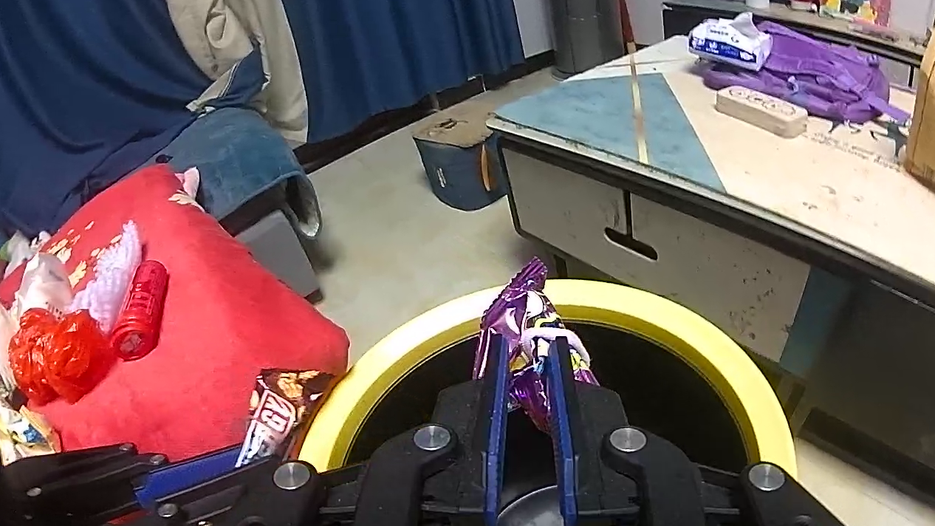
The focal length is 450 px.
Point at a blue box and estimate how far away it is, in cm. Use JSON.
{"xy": [451, 168], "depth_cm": 130.1}
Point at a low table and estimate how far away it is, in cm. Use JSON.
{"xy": [754, 197], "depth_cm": 49.5}
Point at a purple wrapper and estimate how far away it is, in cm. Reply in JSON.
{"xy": [525, 315], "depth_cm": 15.0}
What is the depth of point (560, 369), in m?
0.107
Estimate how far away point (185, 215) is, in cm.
37.4
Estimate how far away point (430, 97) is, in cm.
214.0
